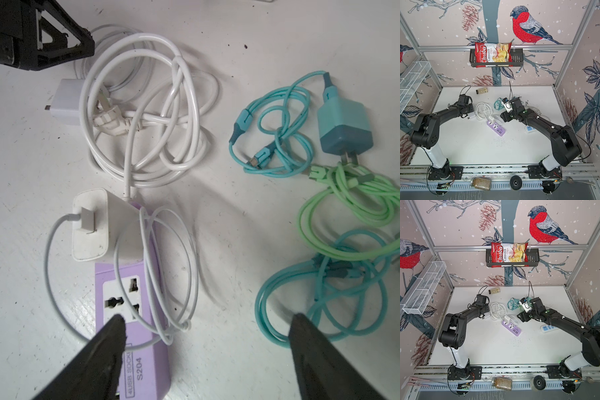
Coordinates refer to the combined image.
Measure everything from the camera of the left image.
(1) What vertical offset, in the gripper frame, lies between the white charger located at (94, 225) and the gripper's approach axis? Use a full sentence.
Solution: To line the gripper up with the white charger located at (94, 225) in its own frame, it must move 0.4 centimetres up.
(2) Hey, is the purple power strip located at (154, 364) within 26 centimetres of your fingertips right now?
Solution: yes
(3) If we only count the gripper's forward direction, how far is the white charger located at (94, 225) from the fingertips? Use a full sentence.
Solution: The forward offset of the white charger located at (94, 225) from the gripper's fingertips along the gripper's axis is 6.5 centimetres.
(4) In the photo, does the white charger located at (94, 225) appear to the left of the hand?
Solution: yes
